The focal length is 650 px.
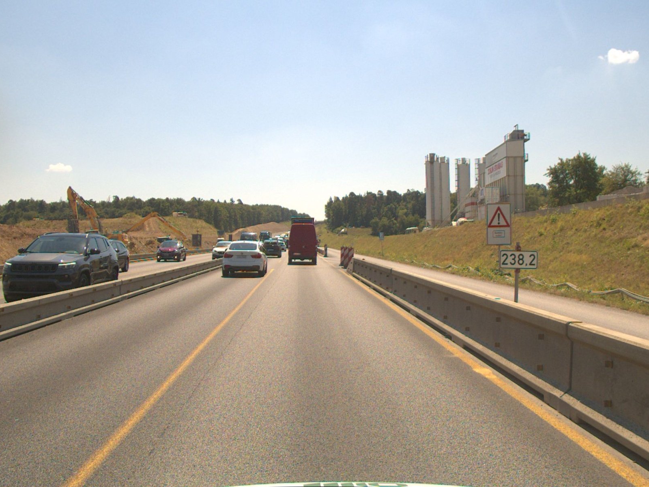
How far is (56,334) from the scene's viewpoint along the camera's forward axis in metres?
10.7

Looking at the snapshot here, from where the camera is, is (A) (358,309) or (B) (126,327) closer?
(B) (126,327)

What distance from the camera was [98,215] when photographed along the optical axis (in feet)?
260

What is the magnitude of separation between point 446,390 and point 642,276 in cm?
1929

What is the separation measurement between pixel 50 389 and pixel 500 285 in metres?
19.7

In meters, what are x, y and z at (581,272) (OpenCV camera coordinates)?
(10.76, 1.14, 27.47)

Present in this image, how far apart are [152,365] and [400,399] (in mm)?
3303

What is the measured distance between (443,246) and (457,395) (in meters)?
52.8

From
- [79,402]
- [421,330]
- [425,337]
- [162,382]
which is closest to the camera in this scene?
[79,402]

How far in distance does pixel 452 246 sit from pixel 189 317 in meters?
44.6

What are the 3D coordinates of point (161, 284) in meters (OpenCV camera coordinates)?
(-5.25, 1.26, 21.06)

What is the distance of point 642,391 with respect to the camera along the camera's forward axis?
16.2 ft

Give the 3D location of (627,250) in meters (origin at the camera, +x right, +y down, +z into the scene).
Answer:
(12.61, 0.28, 27.35)

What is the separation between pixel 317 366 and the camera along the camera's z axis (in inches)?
320

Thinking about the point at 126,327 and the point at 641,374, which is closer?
the point at 641,374

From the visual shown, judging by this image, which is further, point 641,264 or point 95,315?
point 641,264

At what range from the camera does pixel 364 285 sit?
75.2 feet

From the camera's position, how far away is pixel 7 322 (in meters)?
10.2

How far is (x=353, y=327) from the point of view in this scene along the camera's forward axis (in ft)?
39.9

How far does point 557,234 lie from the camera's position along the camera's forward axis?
36573 mm

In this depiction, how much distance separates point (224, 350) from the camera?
30.5 feet

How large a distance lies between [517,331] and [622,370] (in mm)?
2528

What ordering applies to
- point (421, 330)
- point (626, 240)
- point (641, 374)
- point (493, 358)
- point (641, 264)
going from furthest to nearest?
point (626, 240) → point (641, 264) → point (421, 330) → point (493, 358) → point (641, 374)
